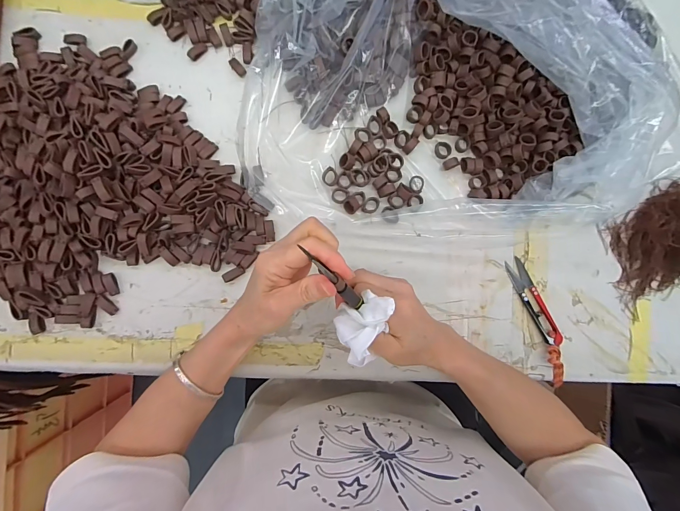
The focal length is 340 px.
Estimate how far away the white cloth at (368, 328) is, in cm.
26.4
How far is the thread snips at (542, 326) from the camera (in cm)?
38.0
